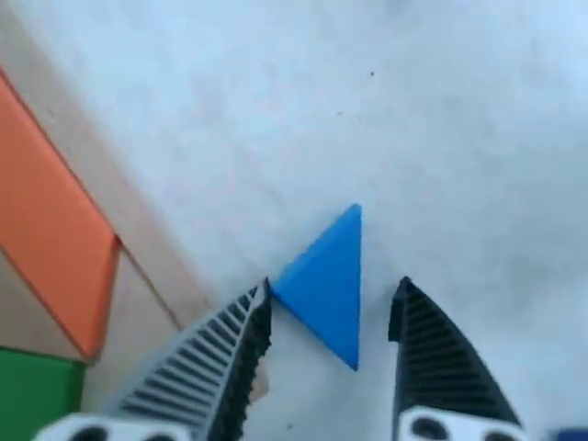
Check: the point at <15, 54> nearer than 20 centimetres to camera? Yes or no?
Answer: yes
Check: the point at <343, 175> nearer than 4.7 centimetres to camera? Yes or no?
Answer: no
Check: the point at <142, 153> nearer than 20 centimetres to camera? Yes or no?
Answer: yes
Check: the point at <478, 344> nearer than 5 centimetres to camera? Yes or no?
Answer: no
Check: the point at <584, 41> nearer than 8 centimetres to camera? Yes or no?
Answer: no
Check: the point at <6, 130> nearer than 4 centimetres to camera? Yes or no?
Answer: no
